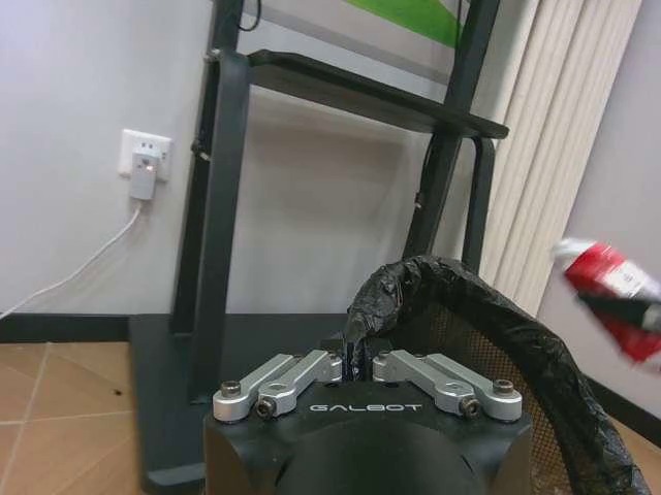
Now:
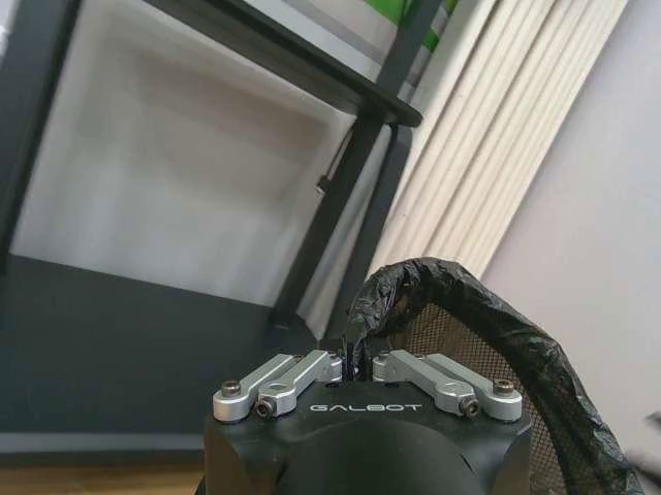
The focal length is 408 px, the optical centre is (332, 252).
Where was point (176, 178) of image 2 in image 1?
[290, 222]
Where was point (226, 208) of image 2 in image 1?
[332, 237]
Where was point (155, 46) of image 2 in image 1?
[261, 117]
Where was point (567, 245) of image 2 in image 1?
[638, 205]
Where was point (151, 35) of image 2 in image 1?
[257, 108]
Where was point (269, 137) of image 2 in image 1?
[358, 168]
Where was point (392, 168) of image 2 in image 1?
[484, 176]
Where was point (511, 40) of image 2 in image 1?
[556, 37]
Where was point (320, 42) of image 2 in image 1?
[388, 77]
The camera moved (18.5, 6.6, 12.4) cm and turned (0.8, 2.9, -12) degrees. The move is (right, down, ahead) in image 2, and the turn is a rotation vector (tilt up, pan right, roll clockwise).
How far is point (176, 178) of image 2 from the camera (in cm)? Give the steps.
Same point in image 1: (290, 222)
Lens distortion: small
With the camera's turn undone = (290, 222) rotated by (-0.8, -2.9, 12) degrees = (276, 217)
Parallax in x = 276 − 176 = 100 px
Pixels from centre = 276 − 332 = -56 px
Depth = (focal length × move right − pixels from centre × move ahead) ÷ parallax = (408 × 18.5 − (-56) × 12.4) ÷ 100 = (7548 − (-694.4)) ÷ 100 = 8242.4 ÷ 100 = 82.4 cm
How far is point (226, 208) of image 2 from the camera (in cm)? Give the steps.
Same point in image 1: (332, 237)
Lens distortion: small
With the camera's turn undone = (332, 237) rotated by (-0.8, -2.9, 12) degrees = (314, 241)
Parallax in x = 314 − 226 = 88 px
Pixels from centre = 314 − 332 = -18 px
Depth = (focal length × move right − pixels from centre × move ahead) ÷ parallax = (408 × 18.5 − (-18) × 12.4) ÷ 88 = (7548 − (-223.2)) ÷ 88 = 7771.2 ÷ 88 = 88.3 cm
